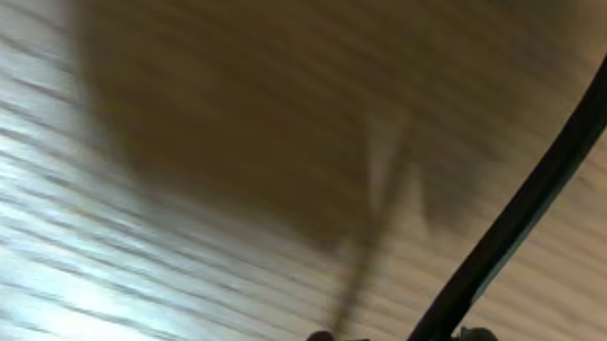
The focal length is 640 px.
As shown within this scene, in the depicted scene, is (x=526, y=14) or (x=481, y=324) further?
(x=481, y=324)

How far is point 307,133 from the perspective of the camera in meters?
0.104

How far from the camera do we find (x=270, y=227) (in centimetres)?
10.9

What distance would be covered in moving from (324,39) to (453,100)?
0.98 inches

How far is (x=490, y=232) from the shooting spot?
11.5 cm

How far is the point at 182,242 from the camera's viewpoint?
0.353ft

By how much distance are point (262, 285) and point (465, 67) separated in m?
0.051

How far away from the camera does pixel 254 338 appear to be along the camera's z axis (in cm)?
11.7

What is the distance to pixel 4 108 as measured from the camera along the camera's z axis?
96 millimetres

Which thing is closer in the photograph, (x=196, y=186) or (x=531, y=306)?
(x=196, y=186)

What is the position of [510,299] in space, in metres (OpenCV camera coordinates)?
(0.042, 0.026, 0.124)

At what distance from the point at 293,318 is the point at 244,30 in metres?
0.052

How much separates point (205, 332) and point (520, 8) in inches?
3.06

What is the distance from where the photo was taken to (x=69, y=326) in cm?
11.0

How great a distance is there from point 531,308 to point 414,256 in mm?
31

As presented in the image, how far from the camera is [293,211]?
109 millimetres

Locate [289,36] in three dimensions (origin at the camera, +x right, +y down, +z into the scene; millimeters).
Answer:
(-2, -21, 98)

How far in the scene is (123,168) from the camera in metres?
0.102

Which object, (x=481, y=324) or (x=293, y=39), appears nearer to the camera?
(x=293, y=39)

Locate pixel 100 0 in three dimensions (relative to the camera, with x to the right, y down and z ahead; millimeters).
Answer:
(-28, -24, 92)

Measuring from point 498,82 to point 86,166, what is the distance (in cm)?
6.8
